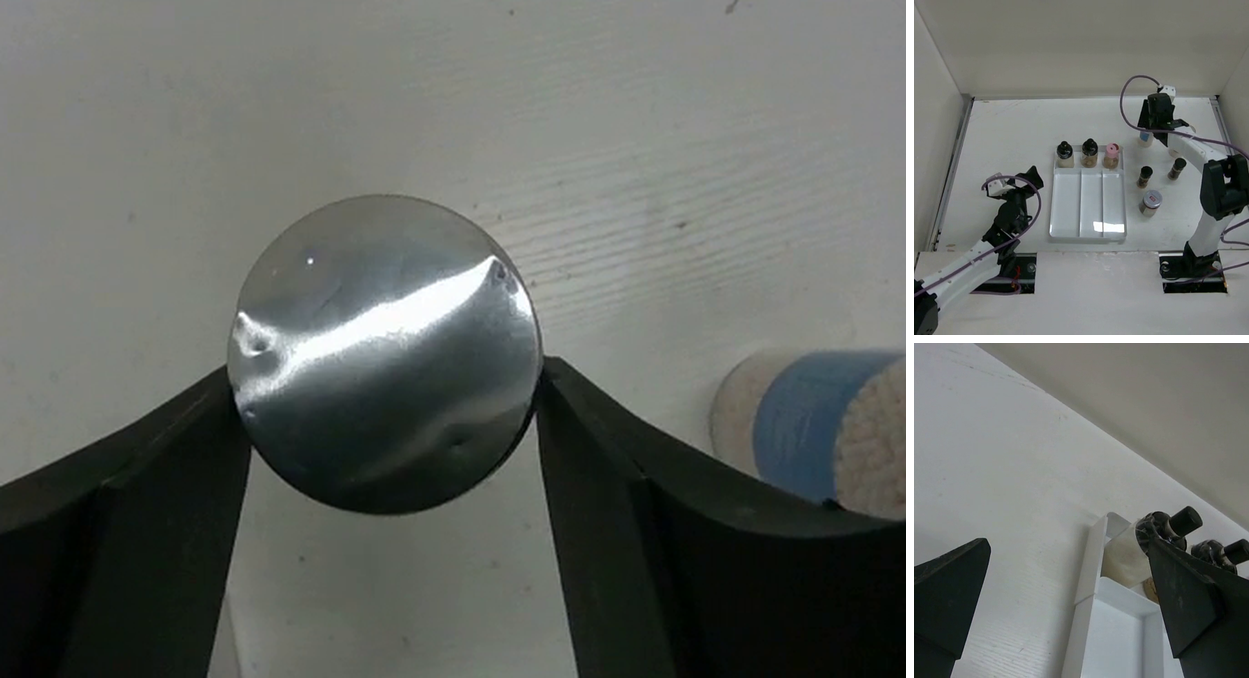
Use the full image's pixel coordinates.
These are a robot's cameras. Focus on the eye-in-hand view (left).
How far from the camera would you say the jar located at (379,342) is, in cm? 12.5
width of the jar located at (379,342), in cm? 5.5
